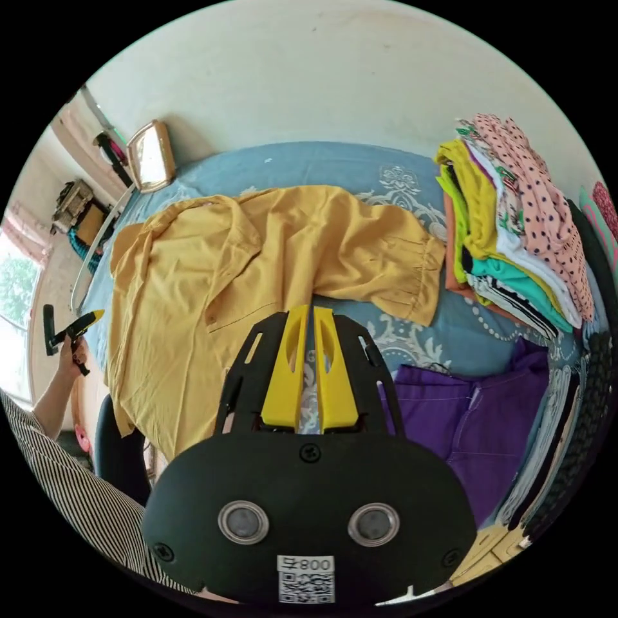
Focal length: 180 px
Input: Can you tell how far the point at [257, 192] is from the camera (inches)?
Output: 16.3
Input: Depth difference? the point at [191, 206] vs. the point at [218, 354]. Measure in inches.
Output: 5.1
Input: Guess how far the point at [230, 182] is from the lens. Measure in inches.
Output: 19.2
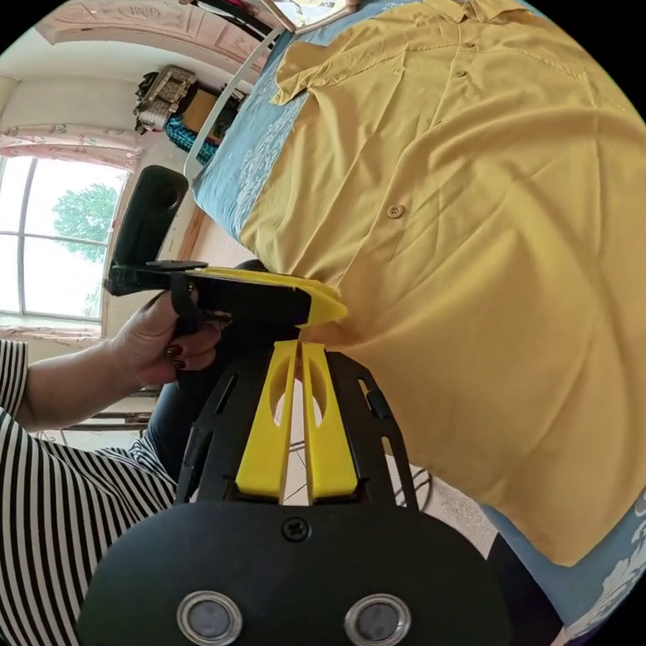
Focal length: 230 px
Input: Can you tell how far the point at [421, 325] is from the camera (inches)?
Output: 7.4
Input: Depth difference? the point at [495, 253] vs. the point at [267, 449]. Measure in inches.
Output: 3.7
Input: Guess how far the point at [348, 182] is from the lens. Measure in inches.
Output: 10.5
